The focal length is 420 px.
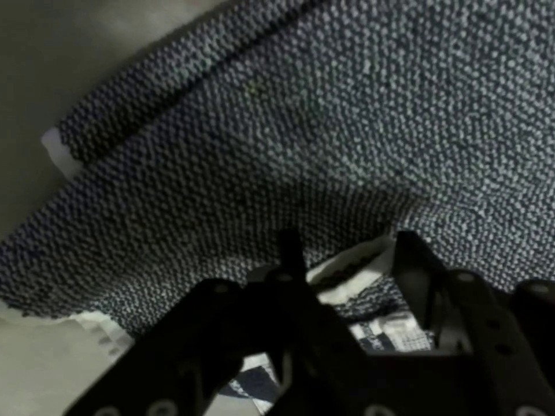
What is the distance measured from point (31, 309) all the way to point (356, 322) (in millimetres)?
130

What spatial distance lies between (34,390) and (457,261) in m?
0.240

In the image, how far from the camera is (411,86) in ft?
0.506

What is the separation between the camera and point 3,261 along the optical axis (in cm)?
15.4

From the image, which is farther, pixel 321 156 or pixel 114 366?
pixel 321 156

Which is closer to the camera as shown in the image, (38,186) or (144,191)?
(144,191)

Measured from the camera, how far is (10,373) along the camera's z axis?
0.766ft

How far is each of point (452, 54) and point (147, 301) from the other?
159 mm

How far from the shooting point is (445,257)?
19.1 centimetres

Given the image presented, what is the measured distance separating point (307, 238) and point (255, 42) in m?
0.080

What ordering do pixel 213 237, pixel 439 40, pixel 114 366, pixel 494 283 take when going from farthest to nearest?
1. pixel 494 283
2. pixel 213 237
3. pixel 439 40
4. pixel 114 366

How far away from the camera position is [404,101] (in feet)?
0.512

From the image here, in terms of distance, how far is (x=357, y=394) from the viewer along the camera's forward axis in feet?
0.239

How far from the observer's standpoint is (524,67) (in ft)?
0.492

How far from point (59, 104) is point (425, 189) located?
0.148m

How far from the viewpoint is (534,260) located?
0.192 meters

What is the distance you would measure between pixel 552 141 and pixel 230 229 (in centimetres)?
12.7

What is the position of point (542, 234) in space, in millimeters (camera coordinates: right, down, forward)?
(114, 11, 183)

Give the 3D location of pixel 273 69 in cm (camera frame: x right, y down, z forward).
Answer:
(-0.1, -4.9, 15.1)

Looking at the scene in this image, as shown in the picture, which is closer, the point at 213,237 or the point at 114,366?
the point at 114,366

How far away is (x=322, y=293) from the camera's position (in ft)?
0.586

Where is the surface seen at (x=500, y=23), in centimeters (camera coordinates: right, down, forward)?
(7.5, -6.2, 14.3)

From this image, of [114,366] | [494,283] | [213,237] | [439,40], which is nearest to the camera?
[114,366]
